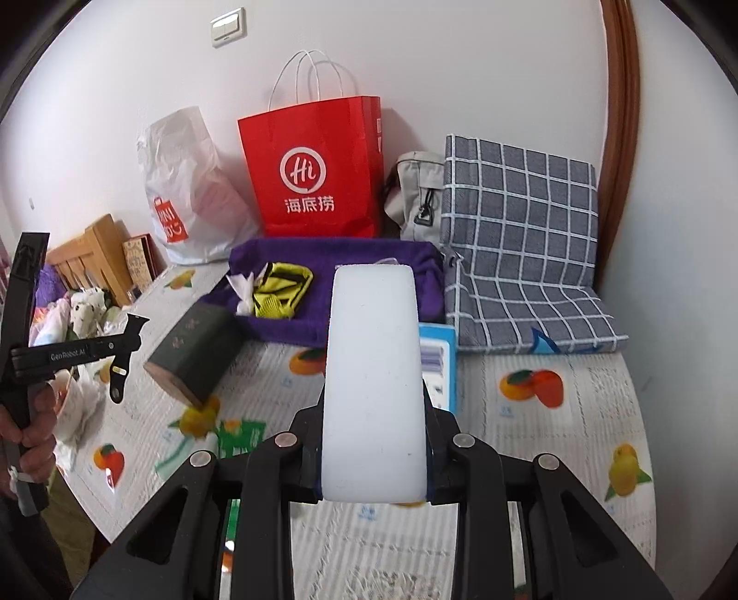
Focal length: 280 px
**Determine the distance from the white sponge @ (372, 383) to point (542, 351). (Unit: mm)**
304mm

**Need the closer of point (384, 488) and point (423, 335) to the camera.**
point (384, 488)

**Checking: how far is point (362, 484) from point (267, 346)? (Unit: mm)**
316mm

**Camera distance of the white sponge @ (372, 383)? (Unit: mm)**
85mm

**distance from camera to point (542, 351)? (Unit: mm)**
306mm

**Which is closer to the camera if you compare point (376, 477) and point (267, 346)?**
point (376, 477)

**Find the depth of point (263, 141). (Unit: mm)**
396mm

